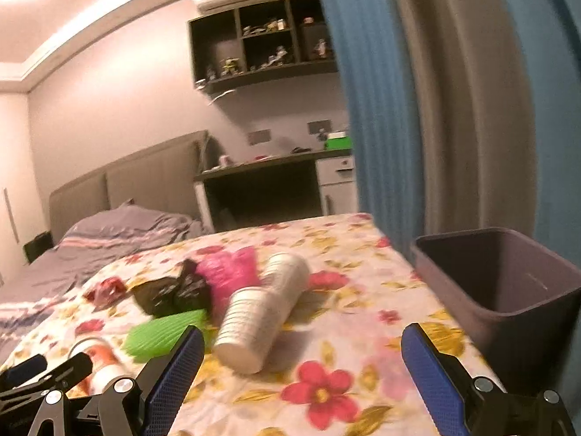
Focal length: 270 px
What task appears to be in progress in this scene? A gripper appears to be clearing discarded items from a surface, possibly into a bin.
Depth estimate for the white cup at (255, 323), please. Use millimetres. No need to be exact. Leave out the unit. 266
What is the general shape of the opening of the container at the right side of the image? Rectangular with rounded corners
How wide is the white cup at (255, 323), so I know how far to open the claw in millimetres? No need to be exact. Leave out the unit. 58
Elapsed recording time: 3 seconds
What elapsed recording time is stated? 3 seconds
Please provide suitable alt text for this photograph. A gripper faces paper cups and crumpled plastic on a floral cloth in a bedroom.
